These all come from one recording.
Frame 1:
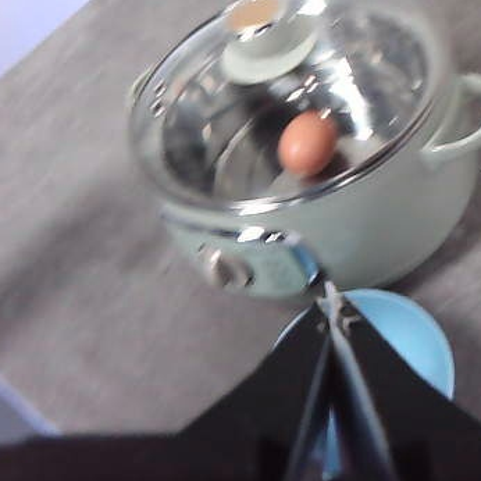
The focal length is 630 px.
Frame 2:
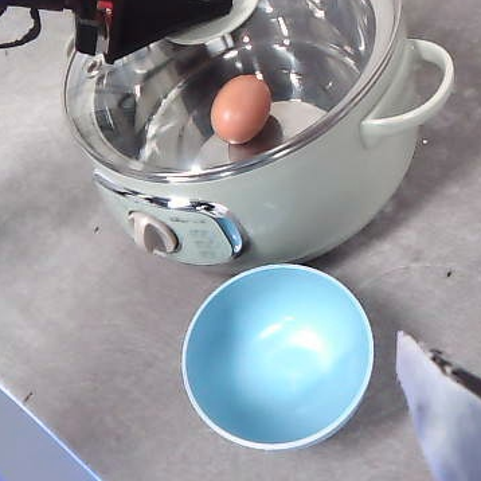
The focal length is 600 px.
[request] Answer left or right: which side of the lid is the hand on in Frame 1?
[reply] Left.
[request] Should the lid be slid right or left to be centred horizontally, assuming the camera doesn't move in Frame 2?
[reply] Left.
